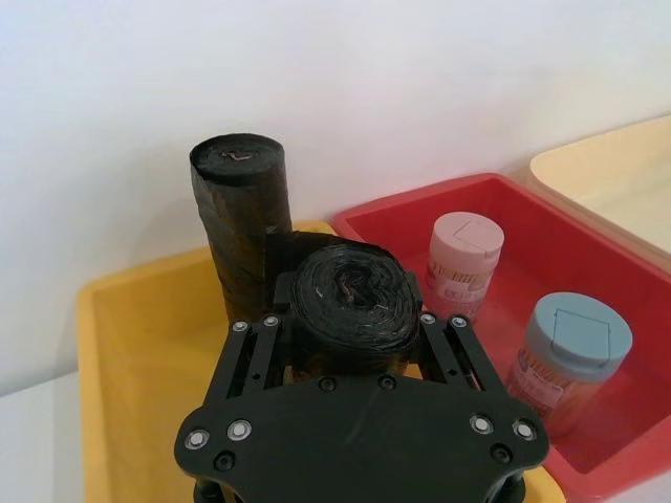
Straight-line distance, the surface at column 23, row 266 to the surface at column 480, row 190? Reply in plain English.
Looks like 369 millimetres.
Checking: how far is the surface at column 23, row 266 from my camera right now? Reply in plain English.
It's 238 millimetres away.
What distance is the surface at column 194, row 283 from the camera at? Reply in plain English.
About 303 millimetres from the camera.
